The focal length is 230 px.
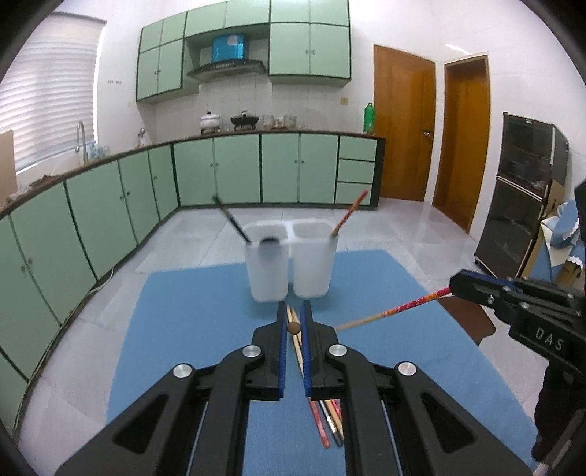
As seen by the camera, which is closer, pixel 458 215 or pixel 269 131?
pixel 269 131

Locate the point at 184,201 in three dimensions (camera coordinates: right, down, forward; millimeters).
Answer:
(-1163, -512, 2177)

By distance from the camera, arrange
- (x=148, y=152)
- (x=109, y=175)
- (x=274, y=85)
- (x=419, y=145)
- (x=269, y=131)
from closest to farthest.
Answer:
(x=109, y=175)
(x=148, y=152)
(x=269, y=131)
(x=274, y=85)
(x=419, y=145)

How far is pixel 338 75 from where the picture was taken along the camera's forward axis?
160.4 centimetres

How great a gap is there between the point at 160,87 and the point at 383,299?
2.667 m

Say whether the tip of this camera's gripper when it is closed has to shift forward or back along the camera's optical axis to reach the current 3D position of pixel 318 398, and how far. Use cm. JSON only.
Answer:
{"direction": "back", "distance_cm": 6.6}

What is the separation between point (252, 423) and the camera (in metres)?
0.200

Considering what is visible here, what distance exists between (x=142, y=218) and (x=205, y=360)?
169.8 cm

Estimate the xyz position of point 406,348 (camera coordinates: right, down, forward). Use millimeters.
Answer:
(174, 153, 288)

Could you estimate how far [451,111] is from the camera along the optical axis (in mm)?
1874

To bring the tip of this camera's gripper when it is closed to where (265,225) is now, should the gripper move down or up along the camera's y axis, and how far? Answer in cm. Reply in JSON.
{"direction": "up", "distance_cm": 7.5}

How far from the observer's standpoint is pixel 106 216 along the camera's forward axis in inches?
42.74

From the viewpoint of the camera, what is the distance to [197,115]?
7.049 feet

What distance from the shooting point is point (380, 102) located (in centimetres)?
207.0

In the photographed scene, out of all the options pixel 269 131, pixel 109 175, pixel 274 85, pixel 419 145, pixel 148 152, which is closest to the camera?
pixel 109 175

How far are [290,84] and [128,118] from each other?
5.979 feet

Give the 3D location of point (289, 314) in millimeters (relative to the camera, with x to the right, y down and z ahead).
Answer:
(-6, 107, 355)

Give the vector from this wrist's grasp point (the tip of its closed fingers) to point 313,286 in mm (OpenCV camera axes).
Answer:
(35, 29, 250)

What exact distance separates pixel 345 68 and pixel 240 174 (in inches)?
58.00

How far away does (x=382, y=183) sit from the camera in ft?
8.471

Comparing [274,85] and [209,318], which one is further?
[274,85]

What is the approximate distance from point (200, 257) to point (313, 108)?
197.3 cm

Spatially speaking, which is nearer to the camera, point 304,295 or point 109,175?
point 304,295

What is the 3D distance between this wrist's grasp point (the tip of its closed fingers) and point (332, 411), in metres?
0.180

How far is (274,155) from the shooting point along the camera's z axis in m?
1.950

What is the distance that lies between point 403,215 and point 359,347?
219.8 cm

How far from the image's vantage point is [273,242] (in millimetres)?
319
